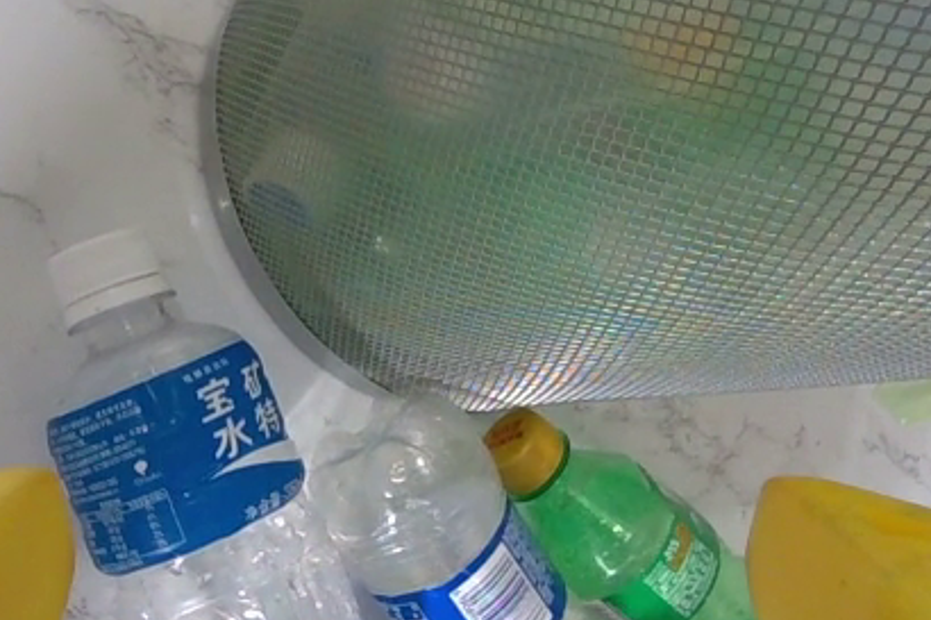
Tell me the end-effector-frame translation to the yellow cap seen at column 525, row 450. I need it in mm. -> 41 to the right, then 153 down, then 177 forward
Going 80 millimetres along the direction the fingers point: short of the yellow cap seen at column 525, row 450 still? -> Yep
